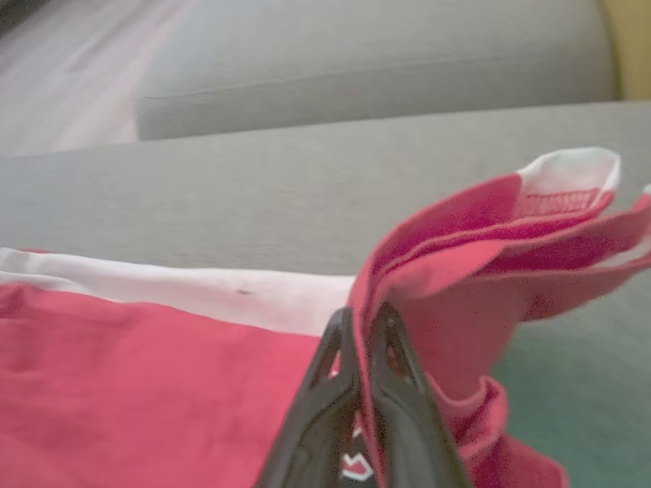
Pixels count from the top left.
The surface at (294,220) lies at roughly 10 inches from the camera.
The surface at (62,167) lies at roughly 16 inches from the camera.
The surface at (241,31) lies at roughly 22 inches from the camera.
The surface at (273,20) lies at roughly 22 inches from the camera.
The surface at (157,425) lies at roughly 6 inches from the camera.
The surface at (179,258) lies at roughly 10 inches from the camera.
